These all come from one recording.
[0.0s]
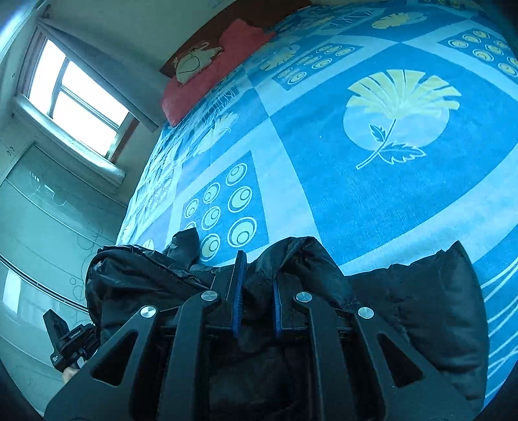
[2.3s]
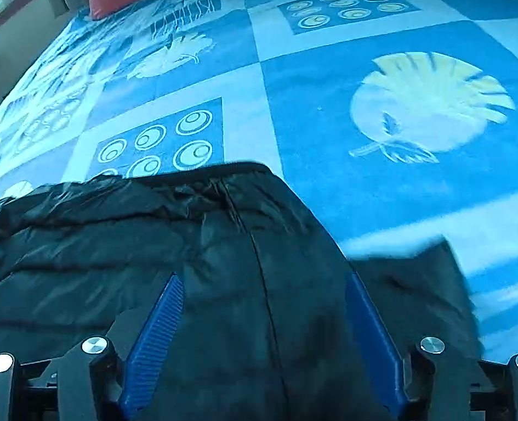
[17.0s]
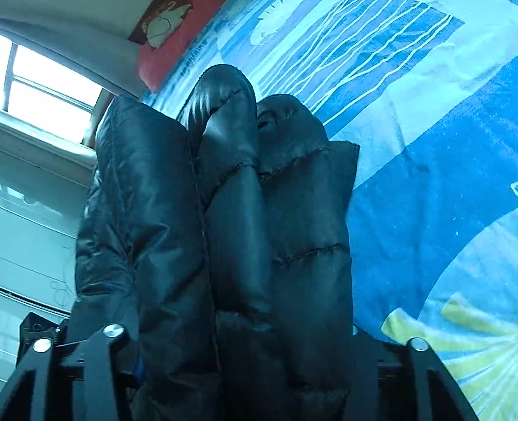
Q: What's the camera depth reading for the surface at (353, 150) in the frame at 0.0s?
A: 5.8 in.
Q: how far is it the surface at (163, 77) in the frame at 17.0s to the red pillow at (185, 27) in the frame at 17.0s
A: 12.1 in.
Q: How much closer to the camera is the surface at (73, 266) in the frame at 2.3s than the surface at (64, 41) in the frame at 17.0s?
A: 33.5 in.
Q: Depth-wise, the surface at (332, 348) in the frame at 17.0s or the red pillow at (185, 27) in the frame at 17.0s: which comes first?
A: The surface at (332, 348) in the frame at 17.0s.
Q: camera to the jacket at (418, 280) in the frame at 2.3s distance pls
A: 5.9 in.
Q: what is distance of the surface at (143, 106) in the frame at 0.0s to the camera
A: 48.0 in.
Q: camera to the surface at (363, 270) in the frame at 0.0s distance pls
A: 4.0 in.
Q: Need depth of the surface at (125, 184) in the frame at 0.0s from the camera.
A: 73.9 in.
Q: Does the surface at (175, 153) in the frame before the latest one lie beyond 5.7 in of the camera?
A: Yes.
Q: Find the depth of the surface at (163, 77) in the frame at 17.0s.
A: 45.9 in.
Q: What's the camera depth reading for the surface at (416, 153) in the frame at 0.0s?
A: 4.1 in.
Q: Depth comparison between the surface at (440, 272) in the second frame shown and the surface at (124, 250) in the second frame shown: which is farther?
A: The surface at (124, 250) in the second frame shown.
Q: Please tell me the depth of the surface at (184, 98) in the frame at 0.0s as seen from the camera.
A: 37.7 in.
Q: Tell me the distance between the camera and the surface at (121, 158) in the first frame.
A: 64.9 in.
